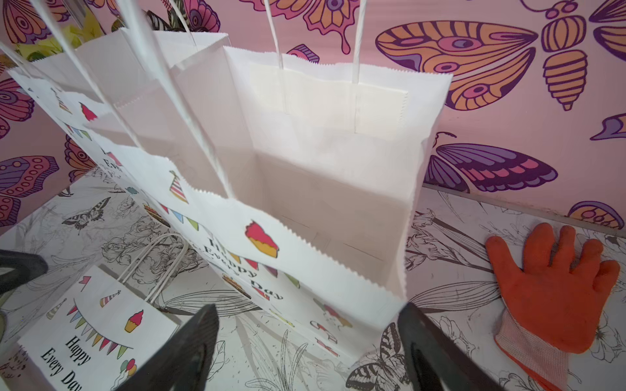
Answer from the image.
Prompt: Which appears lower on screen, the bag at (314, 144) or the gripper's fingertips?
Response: The gripper's fingertips.

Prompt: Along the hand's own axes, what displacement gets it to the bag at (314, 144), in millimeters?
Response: Right: 5 millimeters; up: 26 millimeters; forward: 166 millimeters.

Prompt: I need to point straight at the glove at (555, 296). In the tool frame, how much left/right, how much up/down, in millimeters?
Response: Right: 321 millimeters; down: 154 millimeters.

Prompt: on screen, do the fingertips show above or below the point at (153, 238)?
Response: Below.

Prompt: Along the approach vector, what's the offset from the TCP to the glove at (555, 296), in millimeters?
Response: 139 millimeters.

